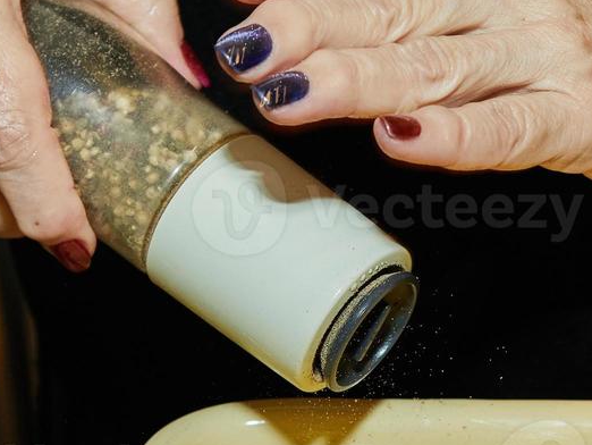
Find the true width of the pepper grinder at (x=217, y=206). Answer in millimeters.

48

How long does the pepper grinder at (x=217, y=206) measure from end to end in millimeters?

135

What's the distance to the pepper grinder at (x=217, y=206) from the camera position in millimeters?

593

